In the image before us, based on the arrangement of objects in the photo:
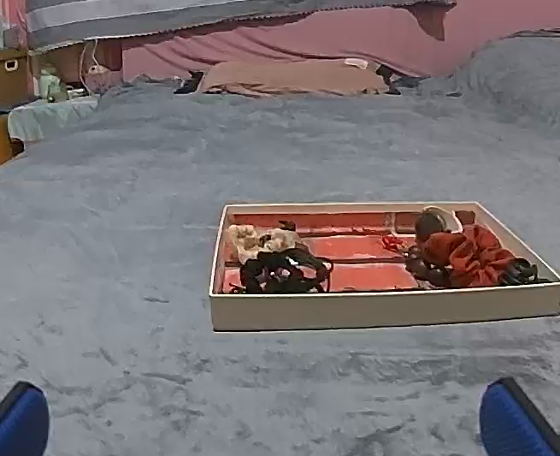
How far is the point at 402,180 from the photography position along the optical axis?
0.85 metres

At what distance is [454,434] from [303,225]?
0.38m

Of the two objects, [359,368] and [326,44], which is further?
[326,44]

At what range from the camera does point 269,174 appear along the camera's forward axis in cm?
89.0

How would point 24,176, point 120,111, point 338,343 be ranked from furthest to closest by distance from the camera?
point 120,111, point 24,176, point 338,343

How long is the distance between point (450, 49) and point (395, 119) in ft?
2.81

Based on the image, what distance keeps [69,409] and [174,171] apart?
618 millimetres

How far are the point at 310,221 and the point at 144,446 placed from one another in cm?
39.7

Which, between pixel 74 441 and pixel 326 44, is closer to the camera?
pixel 74 441

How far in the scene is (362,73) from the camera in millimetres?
1903

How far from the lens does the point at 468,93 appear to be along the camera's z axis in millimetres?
1697

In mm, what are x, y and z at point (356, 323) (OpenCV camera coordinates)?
(66, 82, 447)

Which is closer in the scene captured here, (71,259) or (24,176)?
(71,259)

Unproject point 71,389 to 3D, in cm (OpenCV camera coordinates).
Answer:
(-15.8, 12.3, 36.6)

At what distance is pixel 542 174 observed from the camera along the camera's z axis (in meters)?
0.90

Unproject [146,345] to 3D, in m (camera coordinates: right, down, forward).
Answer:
(-0.111, 0.098, 0.425)

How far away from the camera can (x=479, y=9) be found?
1930 mm

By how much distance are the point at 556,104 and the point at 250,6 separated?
1.25 metres

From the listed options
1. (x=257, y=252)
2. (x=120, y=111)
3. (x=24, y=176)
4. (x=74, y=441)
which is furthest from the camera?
(x=120, y=111)

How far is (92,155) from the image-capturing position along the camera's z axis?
3.370 ft

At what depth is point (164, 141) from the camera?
3.699ft

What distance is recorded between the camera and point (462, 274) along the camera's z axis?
1.616 feet

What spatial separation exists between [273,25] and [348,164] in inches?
49.71
